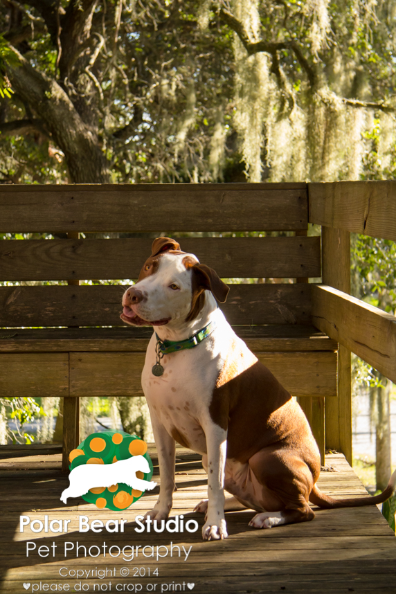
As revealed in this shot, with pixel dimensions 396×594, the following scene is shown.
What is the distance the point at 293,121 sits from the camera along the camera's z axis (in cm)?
684

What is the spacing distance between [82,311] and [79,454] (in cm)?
129

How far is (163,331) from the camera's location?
7.40 feet

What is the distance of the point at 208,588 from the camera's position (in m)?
1.94

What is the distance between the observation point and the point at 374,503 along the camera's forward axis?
103 inches

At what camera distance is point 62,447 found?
3.44 metres

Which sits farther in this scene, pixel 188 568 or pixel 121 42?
pixel 121 42

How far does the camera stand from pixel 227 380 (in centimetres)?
231

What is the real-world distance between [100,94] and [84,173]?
110 centimetres

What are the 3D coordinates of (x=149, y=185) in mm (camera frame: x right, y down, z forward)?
(-285, -652, 3622)

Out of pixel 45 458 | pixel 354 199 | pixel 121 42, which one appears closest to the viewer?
pixel 354 199

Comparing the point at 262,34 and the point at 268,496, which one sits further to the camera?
the point at 262,34

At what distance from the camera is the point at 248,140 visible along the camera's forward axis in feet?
22.1

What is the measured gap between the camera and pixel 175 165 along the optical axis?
864 cm

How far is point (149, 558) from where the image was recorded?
85.2 inches

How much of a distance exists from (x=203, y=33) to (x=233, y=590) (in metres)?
6.97

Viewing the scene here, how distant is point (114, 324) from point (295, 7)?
5949mm

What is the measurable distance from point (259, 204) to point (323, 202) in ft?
1.55

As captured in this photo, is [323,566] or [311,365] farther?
[311,365]

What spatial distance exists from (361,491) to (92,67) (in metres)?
6.70

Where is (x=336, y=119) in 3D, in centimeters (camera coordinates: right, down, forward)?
(149, -191, 669)

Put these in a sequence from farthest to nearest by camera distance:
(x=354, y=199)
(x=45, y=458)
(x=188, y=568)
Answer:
(x=45, y=458) > (x=354, y=199) > (x=188, y=568)

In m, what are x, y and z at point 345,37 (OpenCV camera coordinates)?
(1.83, -3.22, 7.68)
